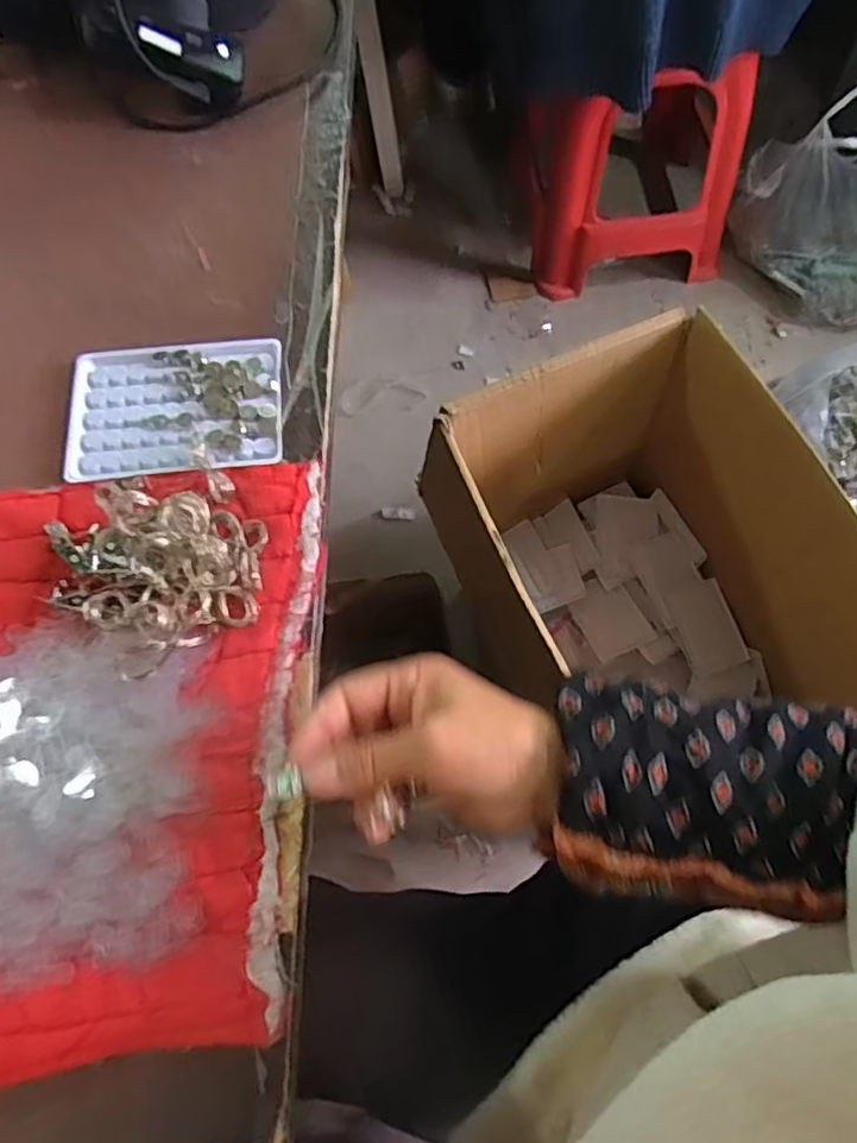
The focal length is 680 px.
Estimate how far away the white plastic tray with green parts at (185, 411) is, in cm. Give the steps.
Edges: (67, 419), (282, 400)
True size ≈ 13.8 cm
Apparent size = sqrt((282 - 67)^2 + (419 - 400)^2) = 216 px
Depth = focal length * true size / apparent size = 680 * 13.8 / 216 = 43.4 cm
